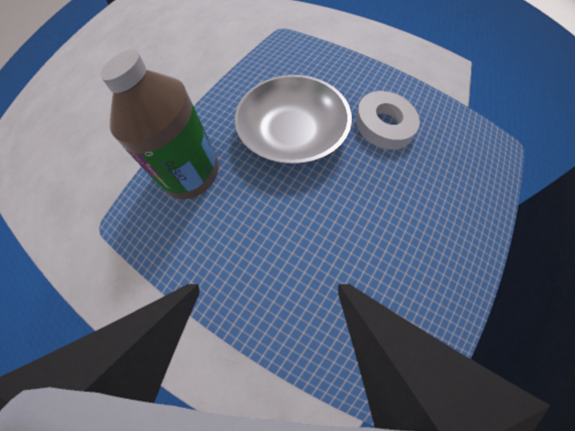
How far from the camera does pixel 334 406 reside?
0.664ft

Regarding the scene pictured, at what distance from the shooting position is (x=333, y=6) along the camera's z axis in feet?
5.409

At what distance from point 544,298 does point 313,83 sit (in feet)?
1.772

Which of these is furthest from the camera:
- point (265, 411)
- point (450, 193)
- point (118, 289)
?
point (450, 193)

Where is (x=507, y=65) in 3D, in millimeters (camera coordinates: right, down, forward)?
(1676, -1129, 1455)

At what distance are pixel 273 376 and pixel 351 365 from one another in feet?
0.222

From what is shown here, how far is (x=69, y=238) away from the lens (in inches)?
10.37

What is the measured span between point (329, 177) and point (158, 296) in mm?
203

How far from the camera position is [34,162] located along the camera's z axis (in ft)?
1.011

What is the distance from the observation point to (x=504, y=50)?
152.6 cm

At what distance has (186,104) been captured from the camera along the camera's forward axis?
188 mm

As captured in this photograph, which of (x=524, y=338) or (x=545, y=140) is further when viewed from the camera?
(x=545, y=140)

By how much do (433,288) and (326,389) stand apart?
13.3 cm

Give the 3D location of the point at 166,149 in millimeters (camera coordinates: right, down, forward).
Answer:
(-91, -50, 194)

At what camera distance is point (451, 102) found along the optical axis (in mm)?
310

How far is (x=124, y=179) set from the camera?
0.938ft

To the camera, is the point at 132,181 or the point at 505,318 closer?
the point at 132,181

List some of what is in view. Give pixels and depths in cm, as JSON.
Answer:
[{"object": "bottle", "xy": [159, 126], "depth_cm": 17.4}, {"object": "bowl", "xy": [292, 119], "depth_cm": 29.7}]
